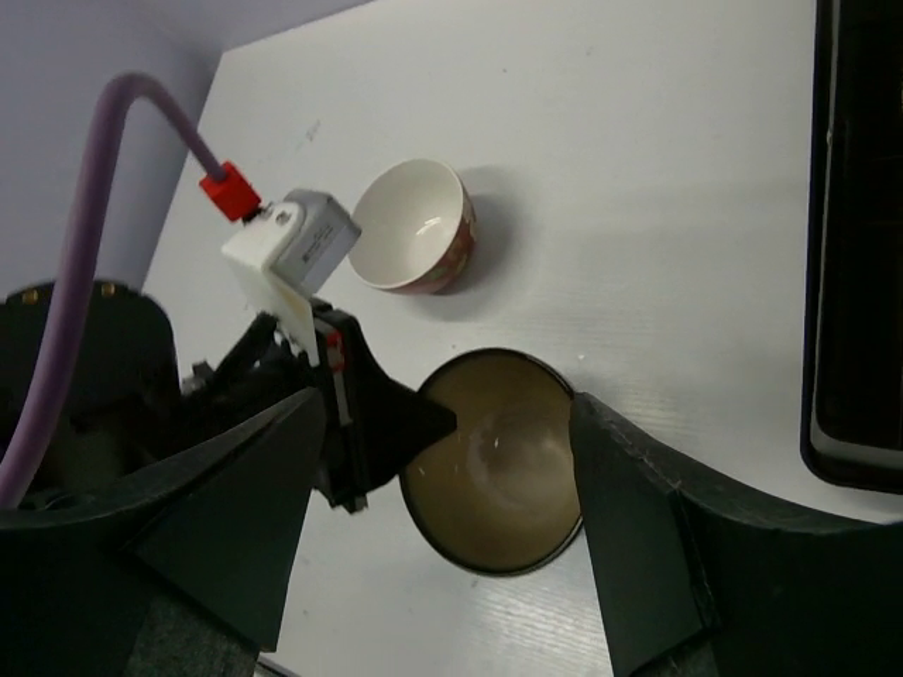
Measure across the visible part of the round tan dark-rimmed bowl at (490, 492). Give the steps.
Real span ≈ 12.4 cm
Edges: (480, 350), (495, 574)
Span in the image = √((495 − 480)² + (574 − 350)²) = 225 px
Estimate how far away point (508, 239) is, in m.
0.46
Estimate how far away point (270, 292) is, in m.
0.24
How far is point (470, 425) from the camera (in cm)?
37.2
